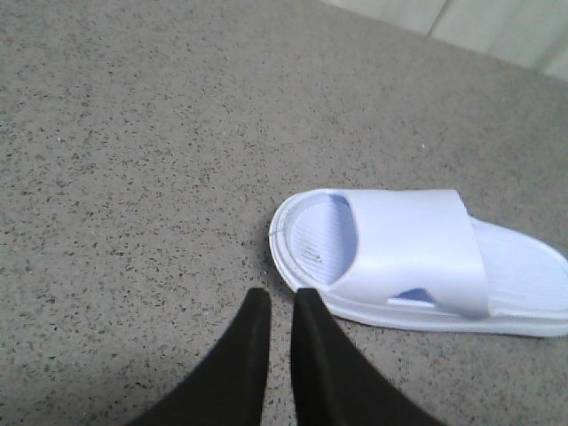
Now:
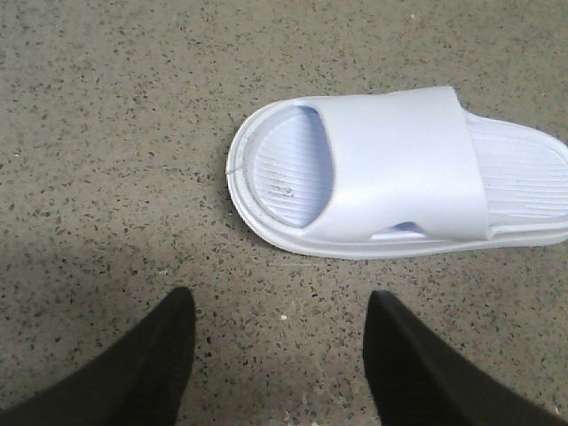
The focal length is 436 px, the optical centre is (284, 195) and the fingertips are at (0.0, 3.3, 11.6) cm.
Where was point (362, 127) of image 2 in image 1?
[382, 210]
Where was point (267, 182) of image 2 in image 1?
[301, 247]
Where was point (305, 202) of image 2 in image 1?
[331, 269]
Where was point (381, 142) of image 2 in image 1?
[397, 223]
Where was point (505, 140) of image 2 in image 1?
[506, 244]
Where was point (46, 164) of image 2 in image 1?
[126, 217]
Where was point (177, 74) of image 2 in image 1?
[234, 165]
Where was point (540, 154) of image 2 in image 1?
[539, 259]
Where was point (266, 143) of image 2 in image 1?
[302, 218]
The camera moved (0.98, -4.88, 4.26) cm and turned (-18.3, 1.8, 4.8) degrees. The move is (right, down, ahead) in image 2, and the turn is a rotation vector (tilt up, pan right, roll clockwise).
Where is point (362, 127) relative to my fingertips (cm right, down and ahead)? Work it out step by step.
Same point in image 1: (382, 210)
Lens distortion: small
With the camera's turn undone = (382, 210) rotated by (18.3, -1.8, -4.8) degrees = (367, 60)
Disparity in y = 60 - 127 = -67 px
Pixels from centre = 60 - 195 = -135 px
Depth = (focal length * move down - pixels from centre * move ahead) / disparity = (436 * (-4.88) - (-135) * 4.26) / (-67) = (-2127.68 - (-575.1)) / (-67) = -1552.58 / (-67) = 23.2 cm
Right of the camera = (x - centre x) * depth / focal length = (362 - 284) * 23.2 / 436 = 4.2 cm
Down from the camera = (y - centre y) * depth / focal length = (127 - 195) * 23.2 / 436 = -3.6 cm
From the fingertips = (right, down, depth) - fingertips = (4.2, -3.6, 23.2) - (0.0, 3.3, 11.6) = (4.2, -6.9, 11.6) cm
Would the fingertips close on that exact spot? no
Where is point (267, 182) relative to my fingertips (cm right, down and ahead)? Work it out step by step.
Same point in image 1: (301, 247)
Lens distortion: small
With the camera's turn undone = (301, 247) rotated by (18.3, -1.8, -4.8) degrees = (286, 105)
Disparity in y = 105 - 182 = -77 px
Pixels from centre = 105 - 195 = -90 px
Depth = (focal length * move down - pixels from centre * move ahead) / disparity = (436 * (-4.88) - (-90) * 4.26) / (-77) = (-2127.68 - (-383.4)) / (-77) = -1744.28 / (-77) = 22.7 cm
Right of the camera = (x - centre x) * depth / focal length = (267 - 284) * 22.7 / 436 = -0.9 cm
Down from the camera = (y - centre y) * depth / focal length = (182 - 195) * 22.7 / 436 = -0.7 cm
From the fingertips = (right, down, depth) - fingertips = (-0.9, -0.7, 22.7) - (0.0, 3.3, 11.6) = (-0.9, -4.0, 11.1) cm
Would the fingertips close on that exact spot? no
